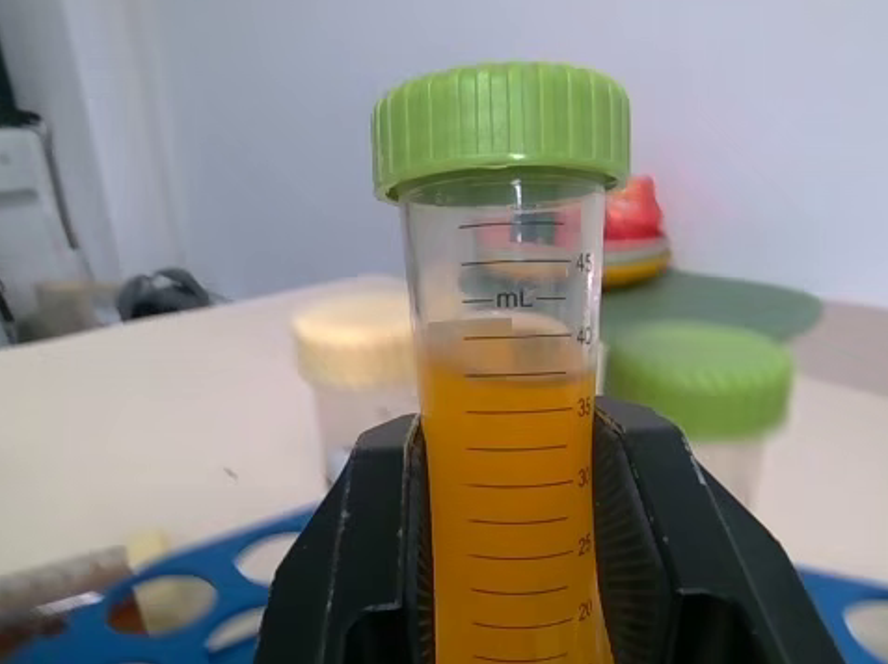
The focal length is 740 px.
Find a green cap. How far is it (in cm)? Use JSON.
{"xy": [490, 114], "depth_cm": 7.9}
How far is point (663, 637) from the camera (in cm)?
6.6
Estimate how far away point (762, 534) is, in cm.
7.0
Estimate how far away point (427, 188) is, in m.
0.086
